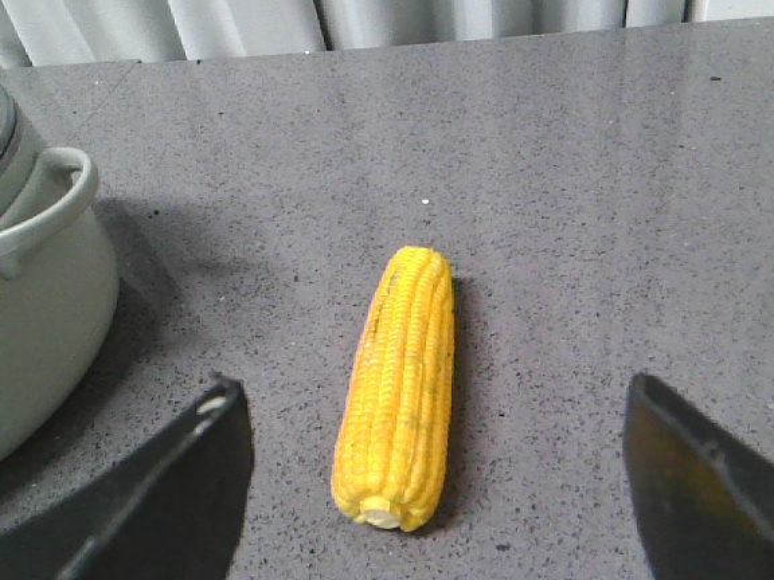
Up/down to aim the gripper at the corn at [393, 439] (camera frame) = Down.
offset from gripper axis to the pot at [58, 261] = Left 19.8 centimeters, then down 6.2 centimeters.
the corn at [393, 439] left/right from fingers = Left 1.7 centimeters.
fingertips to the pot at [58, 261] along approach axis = 23.2 centimeters.
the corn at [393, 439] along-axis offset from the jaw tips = 13.6 centimeters.
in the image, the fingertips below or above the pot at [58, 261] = Below.
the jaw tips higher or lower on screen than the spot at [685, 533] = Higher.
